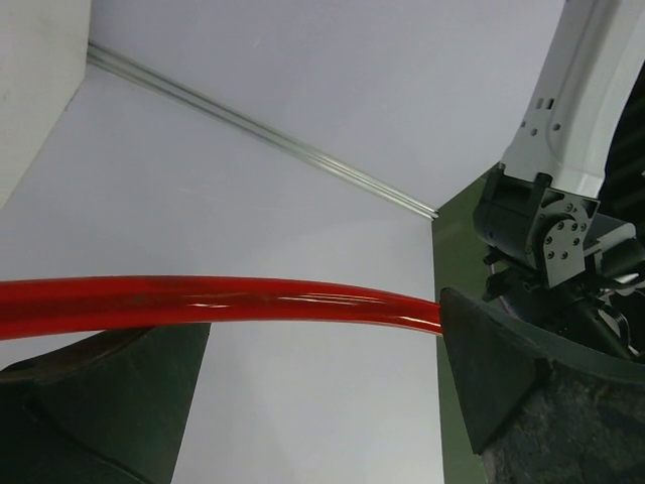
the spot at x=611, y=294 range from camera (centimeters): 34.3
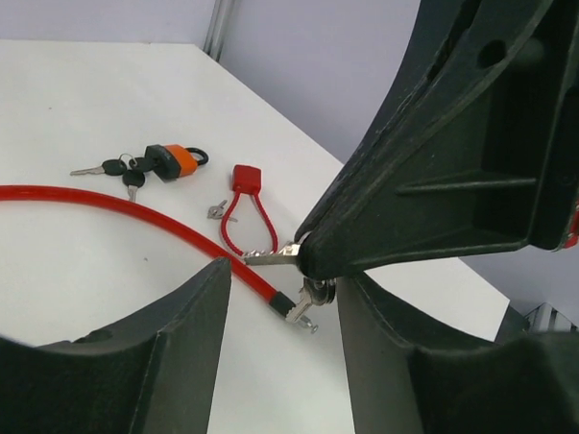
the spot at x=165, y=55 range from camera (centimeters): 64.6
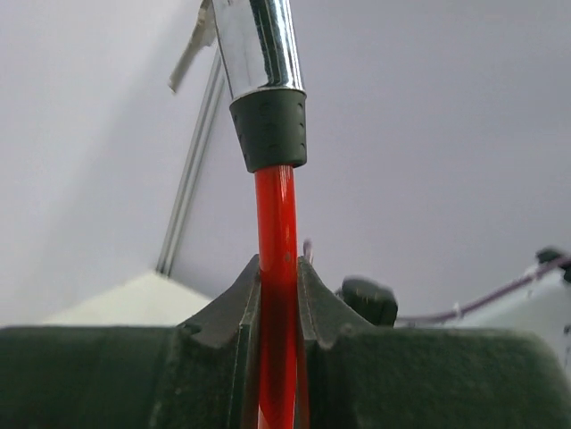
the spot at x=264, y=291 range from camera (centimeters): 10.5
